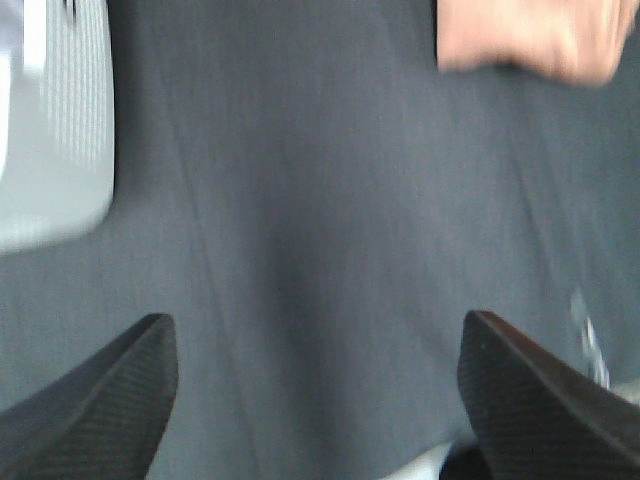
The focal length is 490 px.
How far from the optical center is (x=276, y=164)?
42.9 centimetres

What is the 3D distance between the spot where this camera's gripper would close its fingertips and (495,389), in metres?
0.04

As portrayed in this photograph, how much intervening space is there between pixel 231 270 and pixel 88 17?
0.702ft

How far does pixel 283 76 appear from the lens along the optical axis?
0.44 m

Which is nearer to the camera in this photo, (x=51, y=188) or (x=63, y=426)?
(x=63, y=426)

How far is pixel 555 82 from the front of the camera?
0.46 m

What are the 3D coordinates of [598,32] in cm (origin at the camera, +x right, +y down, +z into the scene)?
(24.1, -15.9, 42.8)

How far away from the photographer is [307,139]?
433 mm

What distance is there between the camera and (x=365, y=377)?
41.6 cm

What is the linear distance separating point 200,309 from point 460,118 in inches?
11.11

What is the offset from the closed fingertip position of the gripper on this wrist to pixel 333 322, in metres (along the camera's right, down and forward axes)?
(0.013, 0.057, 0.298)

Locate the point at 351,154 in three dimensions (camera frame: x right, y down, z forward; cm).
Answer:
(2.9, -5.6, 43.5)

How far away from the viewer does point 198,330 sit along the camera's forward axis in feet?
1.34

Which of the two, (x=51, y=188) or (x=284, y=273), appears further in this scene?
(x=284, y=273)

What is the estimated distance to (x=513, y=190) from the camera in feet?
1.45

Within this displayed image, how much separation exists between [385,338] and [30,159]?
0.29 meters

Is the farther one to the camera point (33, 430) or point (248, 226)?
point (248, 226)

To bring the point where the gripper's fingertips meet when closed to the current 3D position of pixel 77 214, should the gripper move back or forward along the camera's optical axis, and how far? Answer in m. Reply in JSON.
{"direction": "forward", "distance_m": 0.210}

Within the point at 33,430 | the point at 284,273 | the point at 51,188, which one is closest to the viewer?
the point at 33,430

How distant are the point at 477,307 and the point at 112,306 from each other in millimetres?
307

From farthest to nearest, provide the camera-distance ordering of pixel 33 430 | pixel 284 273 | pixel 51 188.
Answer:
pixel 284 273
pixel 51 188
pixel 33 430

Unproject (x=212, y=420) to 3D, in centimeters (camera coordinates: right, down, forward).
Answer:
(-8.6, 16.4, 40.3)

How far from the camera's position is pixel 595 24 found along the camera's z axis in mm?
426

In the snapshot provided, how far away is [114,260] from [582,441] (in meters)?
0.40

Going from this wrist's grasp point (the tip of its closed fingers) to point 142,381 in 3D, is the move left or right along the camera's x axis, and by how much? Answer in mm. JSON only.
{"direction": "left", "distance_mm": 35}

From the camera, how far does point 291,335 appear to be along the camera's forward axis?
1.361 ft

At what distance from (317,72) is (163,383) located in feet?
1.22
